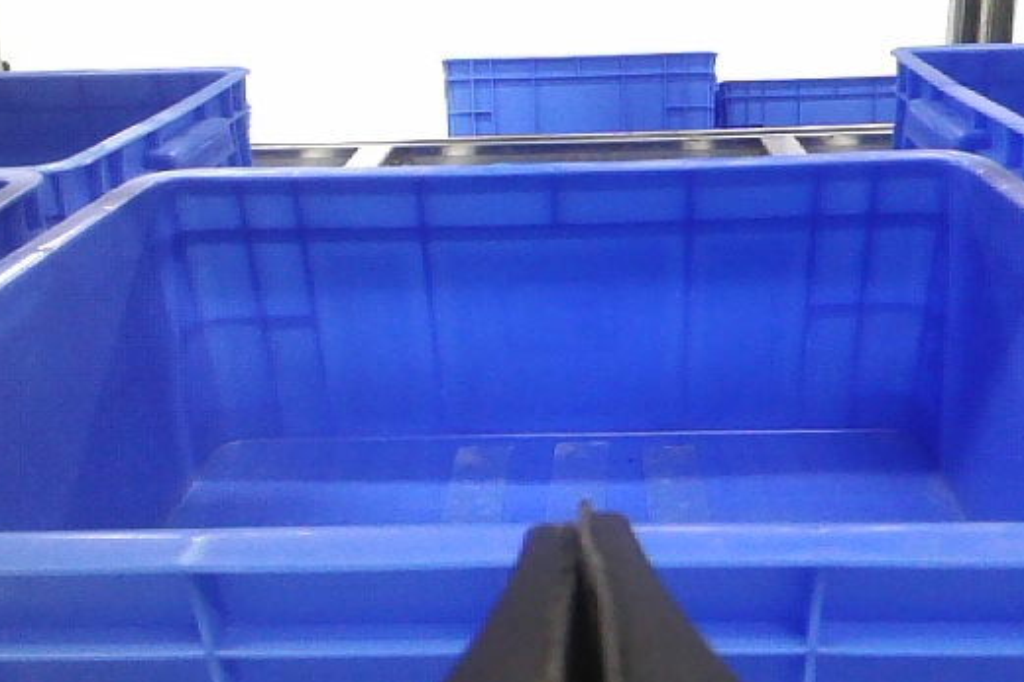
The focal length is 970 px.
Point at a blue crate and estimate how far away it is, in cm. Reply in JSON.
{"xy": [590, 93], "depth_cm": 154.4}
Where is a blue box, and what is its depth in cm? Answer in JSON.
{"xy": [262, 419], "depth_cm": 55.5}
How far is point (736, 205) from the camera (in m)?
0.500
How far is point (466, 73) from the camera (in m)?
1.549
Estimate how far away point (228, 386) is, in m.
0.547
